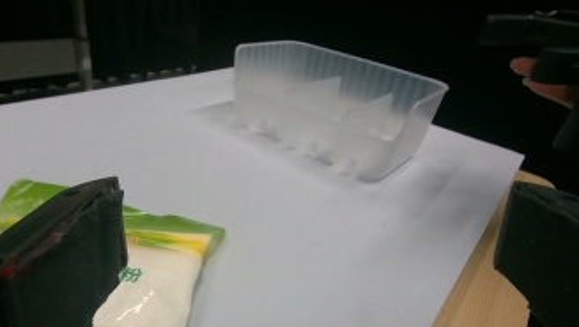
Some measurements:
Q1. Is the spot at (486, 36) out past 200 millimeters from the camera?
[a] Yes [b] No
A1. [a]

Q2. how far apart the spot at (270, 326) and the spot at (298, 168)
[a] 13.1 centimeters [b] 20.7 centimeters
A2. [b]

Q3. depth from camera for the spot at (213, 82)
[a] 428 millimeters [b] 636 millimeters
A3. [b]

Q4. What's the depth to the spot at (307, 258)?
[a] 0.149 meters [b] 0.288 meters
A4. [b]

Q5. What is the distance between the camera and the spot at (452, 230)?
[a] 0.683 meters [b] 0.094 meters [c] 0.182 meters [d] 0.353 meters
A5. [d]

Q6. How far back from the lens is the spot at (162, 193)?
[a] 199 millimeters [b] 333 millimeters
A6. [b]

